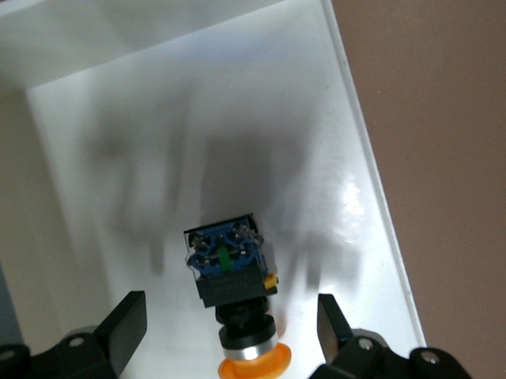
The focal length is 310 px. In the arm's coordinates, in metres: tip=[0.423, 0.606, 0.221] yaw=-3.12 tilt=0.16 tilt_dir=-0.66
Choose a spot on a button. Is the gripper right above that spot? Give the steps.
Button: pixel (235, 305)
Where the gripper would land: (234, 301)
Offset right in the image ≈ 0.001 m
Offset up in the image ≈ 0.002 m
Image right, in the arm's axes = (cos(yaw), sin(yaw)) = (cos(-3.12), sin(-3.12)) = (-1.000, -0.022)
Image up, in the arm's axes = (-sin(yaw), cos(yaw)) = (0.022, -1.000)
Move = offset right · image right + offset up · image up = 0.001 · (-1.000, -0.022) + 0.002 · (0.022, -1.000) = (-0.001, -0.002) m
Goal = tip + move = (0.423, 0.606) + (-0.001, -0.002) = (0.422, 0.604) m
Length of the move = √((-0.001)² + (-0.002)²) = 0.002 m
Lined up (within 0.02 m)? 0.002 < 0.02, so yes
